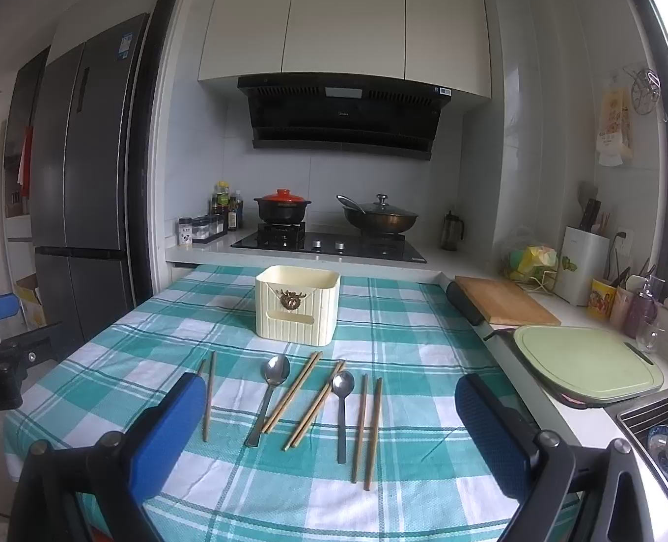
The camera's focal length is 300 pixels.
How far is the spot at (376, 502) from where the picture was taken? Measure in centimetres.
Somewhere near 26.0 centimetres.
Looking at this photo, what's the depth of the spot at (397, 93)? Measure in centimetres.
It's roughly 106.4 centimetres from the lens.
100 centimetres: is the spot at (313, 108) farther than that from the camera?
yes
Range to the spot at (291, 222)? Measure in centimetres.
It's about 128.0 centimetres away.
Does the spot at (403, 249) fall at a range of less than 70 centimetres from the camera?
no
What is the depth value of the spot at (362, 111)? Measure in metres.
Maybe 1.244 metres.
